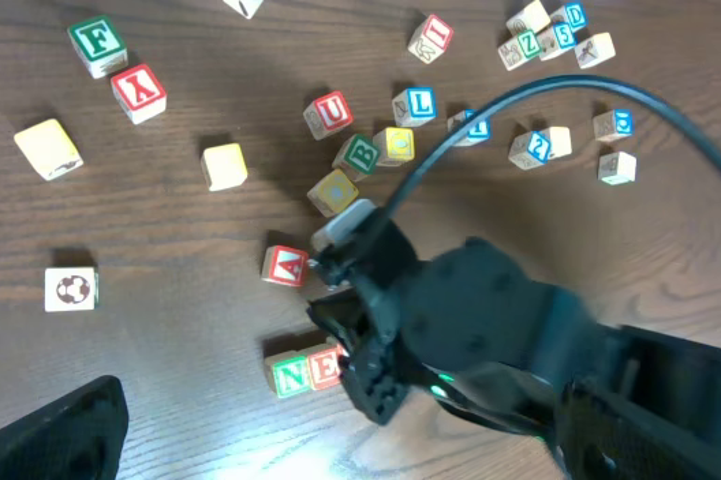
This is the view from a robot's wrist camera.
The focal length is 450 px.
how far from the yellow cube seen at (x=223, y=165) are the gripper tips right now
(1) 29.9 cm
(2) 43.5 cm
1

